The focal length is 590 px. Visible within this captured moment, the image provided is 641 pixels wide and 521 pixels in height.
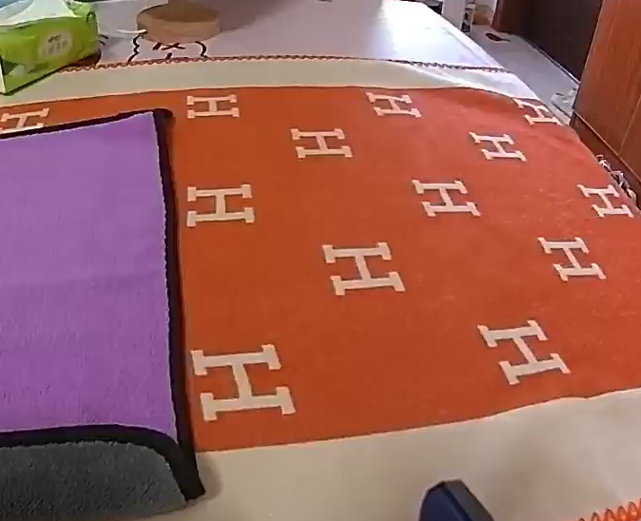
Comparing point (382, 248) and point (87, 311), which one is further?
point (382, 248)

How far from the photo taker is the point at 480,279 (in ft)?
1.268

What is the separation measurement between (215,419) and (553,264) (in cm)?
27.4

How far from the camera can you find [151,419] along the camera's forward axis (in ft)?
0.877

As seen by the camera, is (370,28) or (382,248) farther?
(370,28)

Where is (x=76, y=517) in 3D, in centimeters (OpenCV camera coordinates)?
(-10.1, 11.0, 21.5)

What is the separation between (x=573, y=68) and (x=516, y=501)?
309.0cm

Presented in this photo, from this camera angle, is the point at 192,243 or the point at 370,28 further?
the point at 370,28

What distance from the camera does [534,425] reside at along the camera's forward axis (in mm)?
305

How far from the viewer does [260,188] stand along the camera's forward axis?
0.425 meters

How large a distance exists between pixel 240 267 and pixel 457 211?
18.0 centimetres

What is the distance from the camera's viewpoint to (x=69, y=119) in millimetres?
477

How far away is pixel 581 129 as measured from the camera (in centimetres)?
219.4

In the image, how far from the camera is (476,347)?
34.2 centimetres

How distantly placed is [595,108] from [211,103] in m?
2.041

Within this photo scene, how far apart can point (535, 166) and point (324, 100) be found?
0.207m

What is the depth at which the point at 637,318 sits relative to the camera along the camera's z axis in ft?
1.266

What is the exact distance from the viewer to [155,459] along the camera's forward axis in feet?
0.761

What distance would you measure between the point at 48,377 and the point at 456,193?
33.1 cm

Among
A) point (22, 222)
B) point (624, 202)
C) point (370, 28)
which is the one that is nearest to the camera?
point (22, 222)

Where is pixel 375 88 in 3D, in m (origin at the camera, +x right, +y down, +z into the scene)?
(0.061, -0.175, 0.580)

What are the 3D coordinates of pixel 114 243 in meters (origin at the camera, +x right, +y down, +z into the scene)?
(-0.130, -0.012, 0.355)

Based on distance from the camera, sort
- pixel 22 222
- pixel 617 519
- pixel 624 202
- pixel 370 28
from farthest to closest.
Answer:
pixel 370 28 > pixel 624 202 > pixel 22 222 > pixel 617 519
